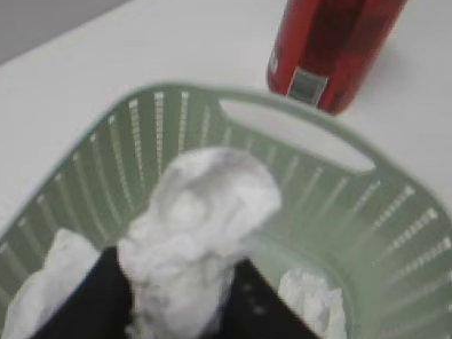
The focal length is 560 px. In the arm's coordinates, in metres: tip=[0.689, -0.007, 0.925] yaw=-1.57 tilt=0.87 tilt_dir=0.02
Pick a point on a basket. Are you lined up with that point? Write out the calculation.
Basket: at (364, 226)
Spot straight below the gripper: (170, 287)
Offset right in the picture ≈ 0.092 m
Offset up in the picture ≈ 0.065 m
Picture right, in the arm's axes = (cos(yaw), sin(yaw)) = (cos(-1.57), sin(-1.57)) = (0.001, -1.000)
Picture up, in the arm's axes = (-sin(yaw), cos(yaw)) = (1.000, 0.001)
Move = offset right × picture right + offset up × picture up = 0.092 × (0.001, -1.000) + 0.065 × (1.000, 0.001) = (0.065, -0.092) m
New position = tip + move = (0.689, -0.007) + (0.065, -0.092) = (0.754, -0.099) m
Distance to move = √(0.065² + (-0.092)²) = 0.113 m
Lined up (within 0.02 m)? 0.113 ≥ 0.02, so no
